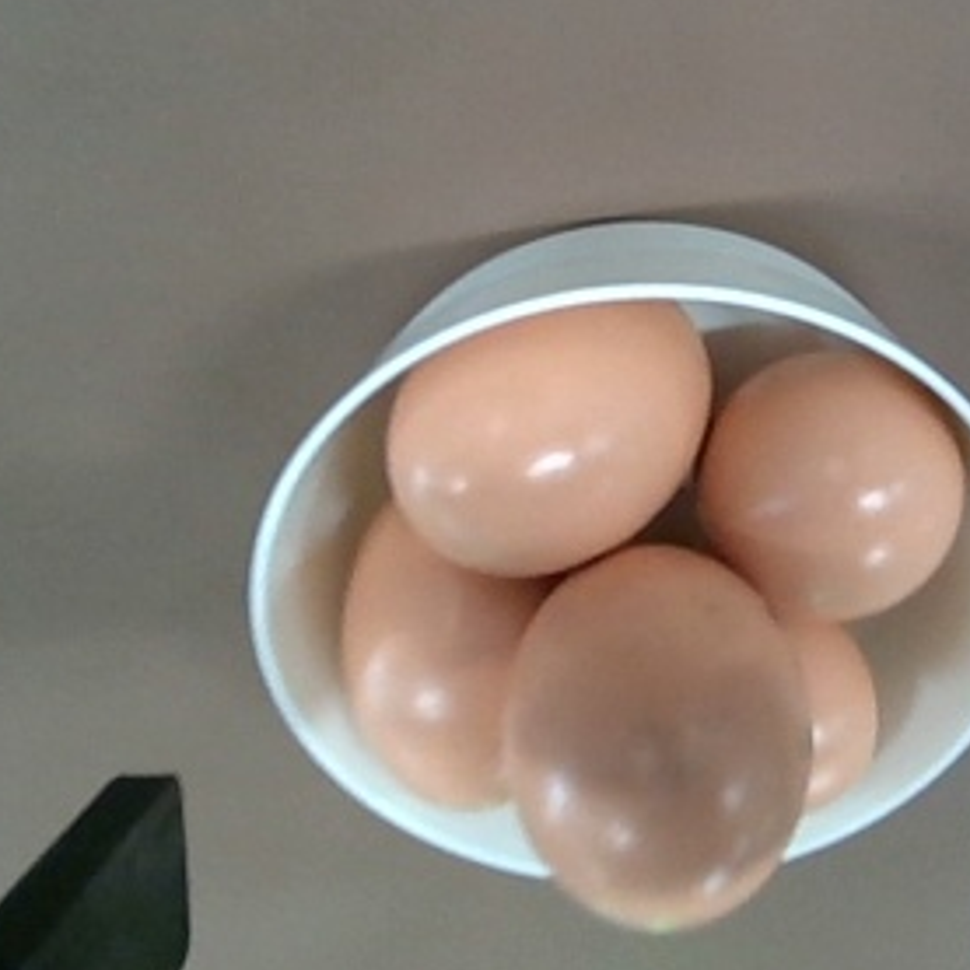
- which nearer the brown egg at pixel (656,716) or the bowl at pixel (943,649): The brown egg
